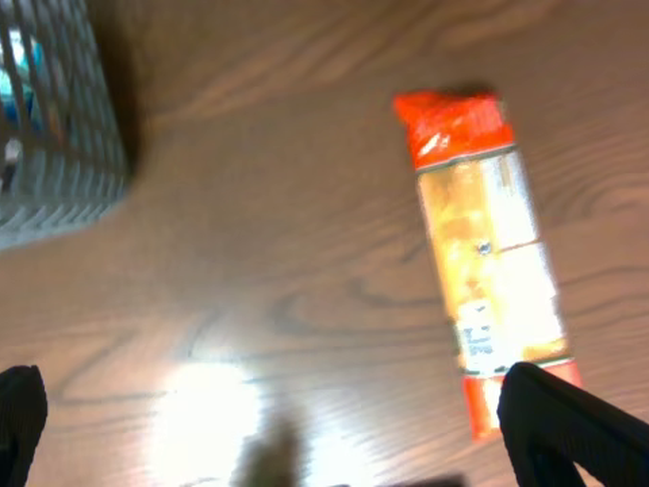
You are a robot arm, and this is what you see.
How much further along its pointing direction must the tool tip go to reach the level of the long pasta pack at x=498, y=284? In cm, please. roughly 24.2cm
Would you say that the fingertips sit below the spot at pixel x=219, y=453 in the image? no
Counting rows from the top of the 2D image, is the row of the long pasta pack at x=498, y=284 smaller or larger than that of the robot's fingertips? smaller
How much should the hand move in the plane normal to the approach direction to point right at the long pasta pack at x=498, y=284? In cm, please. right 18.6cm and down 11.1cm
